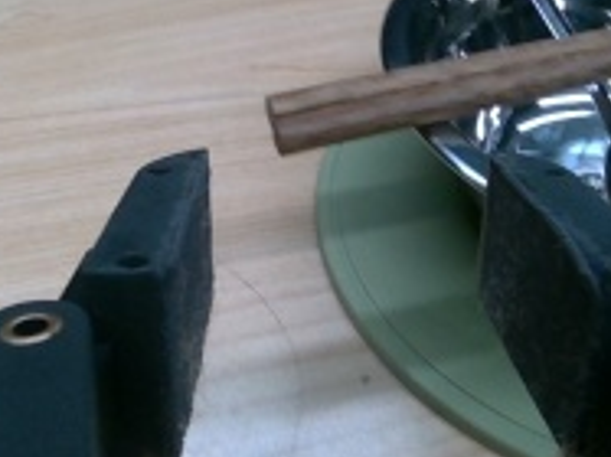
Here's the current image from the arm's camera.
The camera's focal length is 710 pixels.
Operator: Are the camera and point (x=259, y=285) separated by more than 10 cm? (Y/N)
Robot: Y.
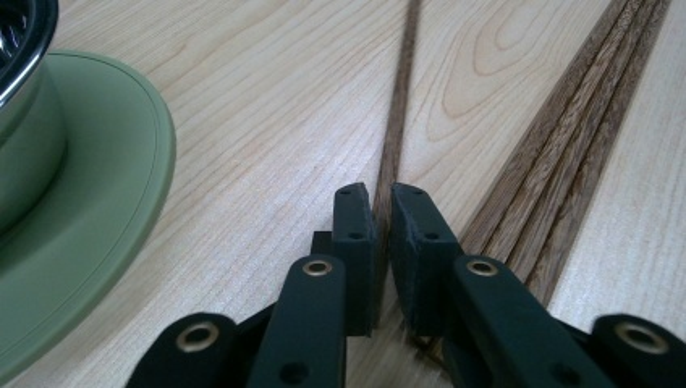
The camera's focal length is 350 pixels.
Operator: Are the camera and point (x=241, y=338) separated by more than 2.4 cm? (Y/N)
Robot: Y.
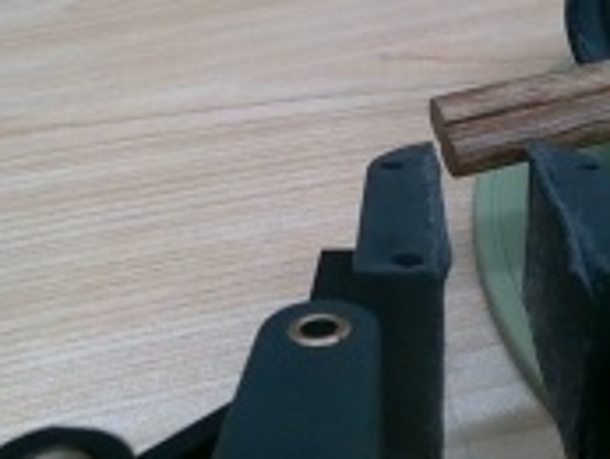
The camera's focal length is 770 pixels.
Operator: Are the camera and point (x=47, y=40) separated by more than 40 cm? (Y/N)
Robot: N.
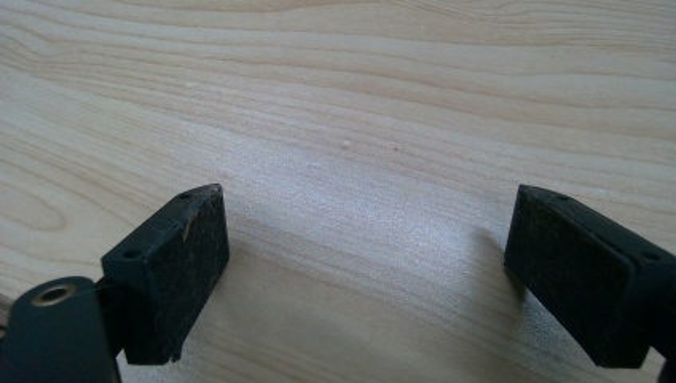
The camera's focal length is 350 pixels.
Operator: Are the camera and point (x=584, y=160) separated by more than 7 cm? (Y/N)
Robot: Y.
